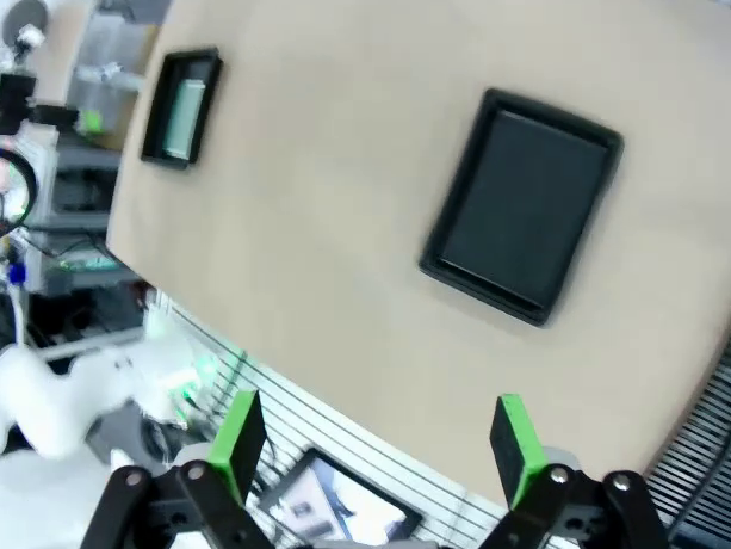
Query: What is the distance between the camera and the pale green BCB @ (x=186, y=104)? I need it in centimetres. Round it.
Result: 60 cm.
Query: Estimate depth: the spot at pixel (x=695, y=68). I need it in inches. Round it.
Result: 11 in.
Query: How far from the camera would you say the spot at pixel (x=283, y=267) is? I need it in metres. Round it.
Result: 0.53 m.
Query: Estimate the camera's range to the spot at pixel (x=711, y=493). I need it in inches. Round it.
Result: 11 in.
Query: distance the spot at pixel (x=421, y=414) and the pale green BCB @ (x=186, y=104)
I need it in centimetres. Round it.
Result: 56 cm.
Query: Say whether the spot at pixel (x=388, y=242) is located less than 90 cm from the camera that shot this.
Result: Yes.
